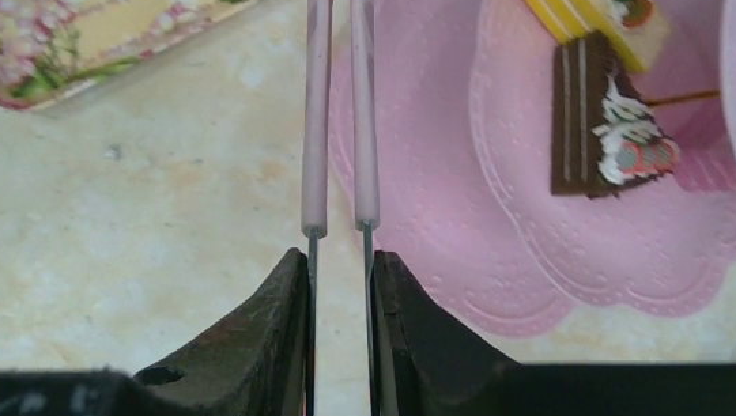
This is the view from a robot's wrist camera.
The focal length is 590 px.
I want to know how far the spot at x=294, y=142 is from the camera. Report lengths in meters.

Close to 0.343 m.

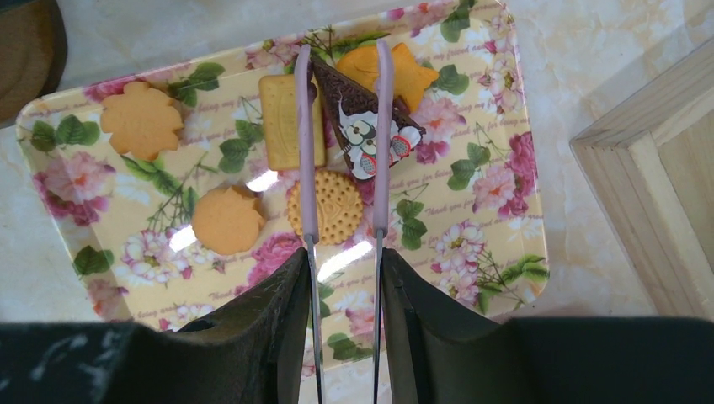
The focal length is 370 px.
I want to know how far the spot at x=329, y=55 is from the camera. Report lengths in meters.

Close to 0.223 m.

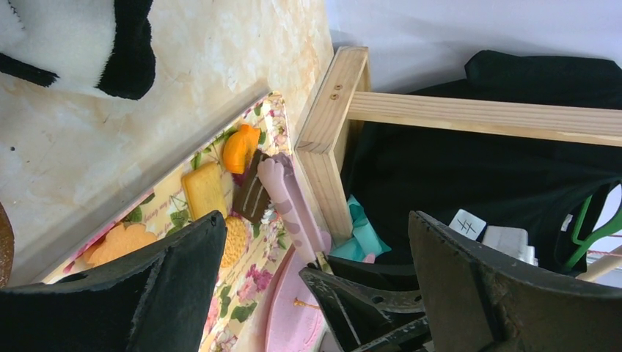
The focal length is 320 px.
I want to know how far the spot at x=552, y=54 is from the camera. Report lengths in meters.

Close to 0.485 m.

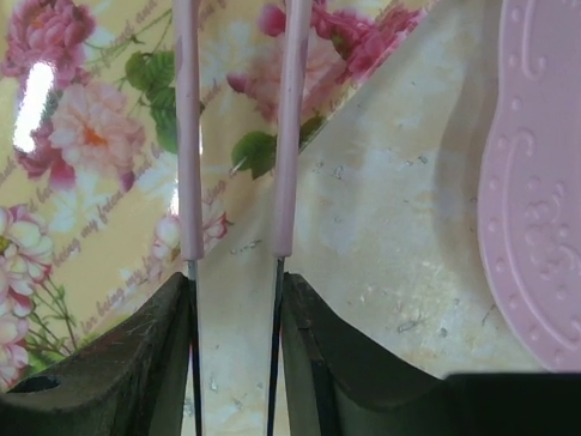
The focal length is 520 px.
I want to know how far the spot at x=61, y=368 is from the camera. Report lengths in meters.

Close to 0.079 m.

